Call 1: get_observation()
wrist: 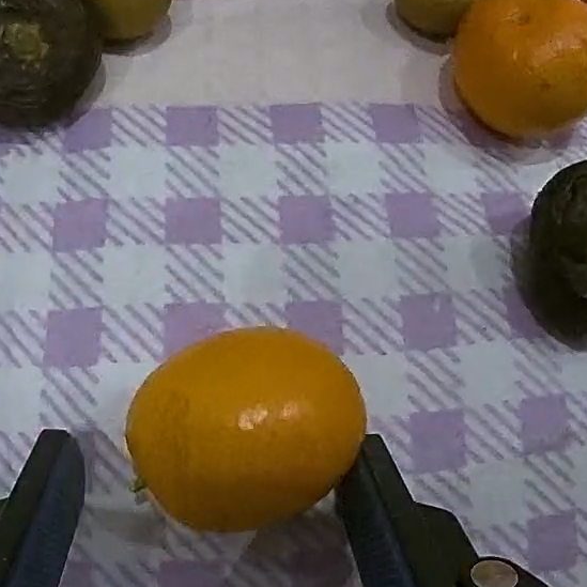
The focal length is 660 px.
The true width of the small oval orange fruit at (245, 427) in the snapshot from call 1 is 3.9 centimeters.
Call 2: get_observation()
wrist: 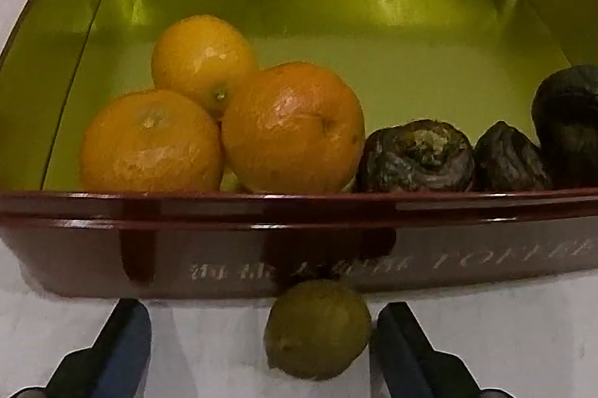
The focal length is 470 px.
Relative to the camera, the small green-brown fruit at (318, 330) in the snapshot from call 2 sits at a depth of 10.4 centimeters.
